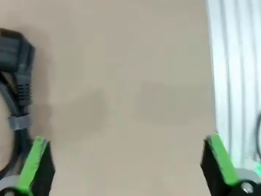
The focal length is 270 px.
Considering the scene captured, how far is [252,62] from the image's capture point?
17.70 inches

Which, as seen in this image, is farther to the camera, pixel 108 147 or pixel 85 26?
pixel 108 147

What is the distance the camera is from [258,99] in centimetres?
46.3

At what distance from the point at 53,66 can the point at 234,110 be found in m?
0.338

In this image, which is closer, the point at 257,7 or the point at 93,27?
the point at 93,27

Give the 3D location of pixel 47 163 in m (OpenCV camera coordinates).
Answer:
(-0.043, 0.034, 0.133)

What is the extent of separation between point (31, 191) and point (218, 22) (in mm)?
410

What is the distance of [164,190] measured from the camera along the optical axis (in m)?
0.285

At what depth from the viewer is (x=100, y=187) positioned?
0.886 ft

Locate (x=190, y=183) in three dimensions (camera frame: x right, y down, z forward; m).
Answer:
(0.068, 0.096, 0.290)

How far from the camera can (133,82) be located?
0.855 ft

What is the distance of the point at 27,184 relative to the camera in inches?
4.05

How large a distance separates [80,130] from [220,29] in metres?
0.301

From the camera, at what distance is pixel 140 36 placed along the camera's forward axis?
25.5cm

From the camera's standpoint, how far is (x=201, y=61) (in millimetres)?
271

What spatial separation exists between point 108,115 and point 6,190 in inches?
6.64

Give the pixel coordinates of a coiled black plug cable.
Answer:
(21, 86)

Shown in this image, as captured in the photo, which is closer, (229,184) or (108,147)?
(229,184)
